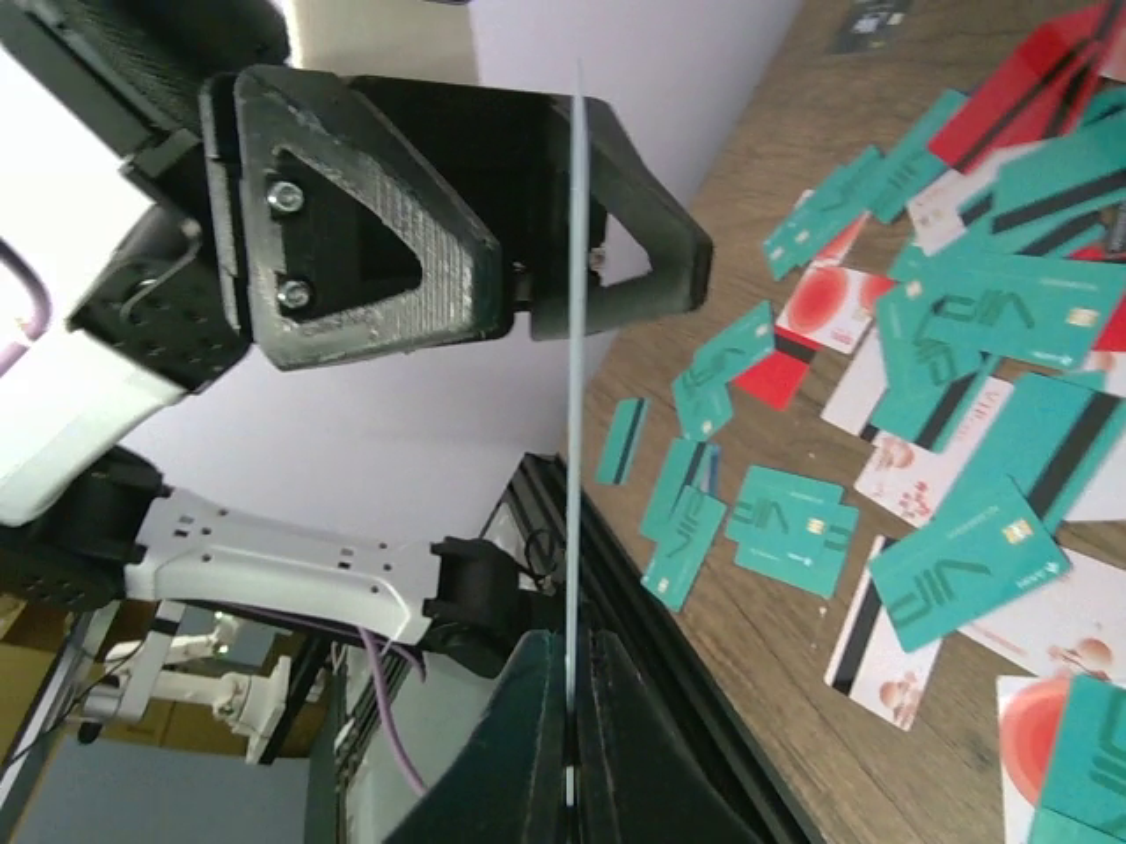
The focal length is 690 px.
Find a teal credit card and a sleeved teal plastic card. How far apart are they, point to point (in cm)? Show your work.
Teal credit card: at (630, 412), depth ~ 65.9 cm
Sleeved teal plastic card: at (908, 167), depth ~ 45.8 cm
Offset across the image ~ 23.2 cm
Depth offset = 65.9 - 45.8 = 20.1 cm
Straight-line distance = sqrt(offset across the image**2 + depth offset**2) = sqrt(23.2**2 + 20.1**2) = 30.7 cm
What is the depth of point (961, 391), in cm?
36.2
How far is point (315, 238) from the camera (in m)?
0.155
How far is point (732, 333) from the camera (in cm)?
56.4
